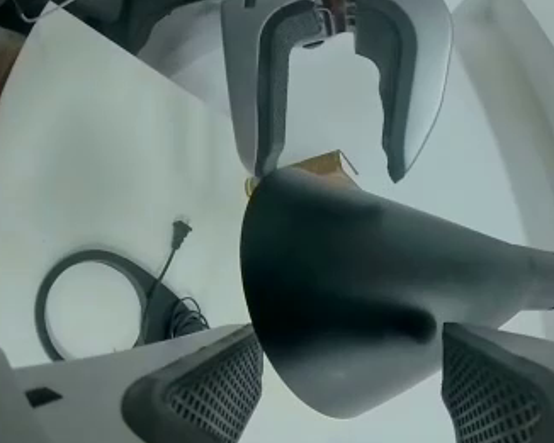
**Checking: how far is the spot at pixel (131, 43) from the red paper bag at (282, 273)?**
not in this picture

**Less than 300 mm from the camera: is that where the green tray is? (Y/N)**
not in view

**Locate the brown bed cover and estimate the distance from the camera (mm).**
not in frame

